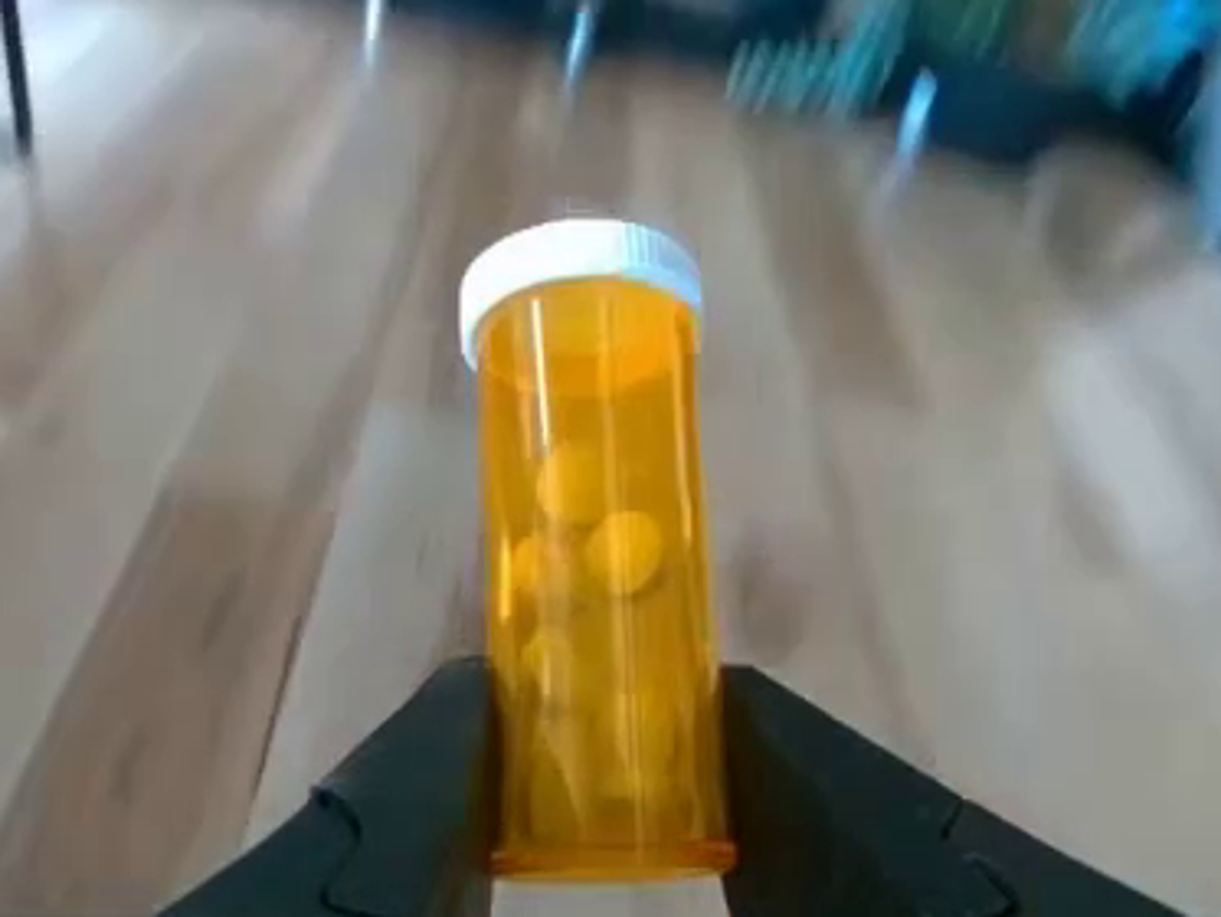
Q: Teleop here, how wide is the orange medicine bottle at (594, 558) so I can set the jaws?
A) 3.0 inches B) 0.4 inches C) 1.6 inches D) 0.8 inches
A: D
Q: Report the depth value at the orange medicine bottle at (594, 558).
A) 3.8 inches B) 10.5 inches C) 6.3 inches
A: A
Q: The orange medicine bottle at (594, 558): how long?
A) 2.6 inches B) 21.1 inches C) 5.2 inches D) 10.5 inches
A: A
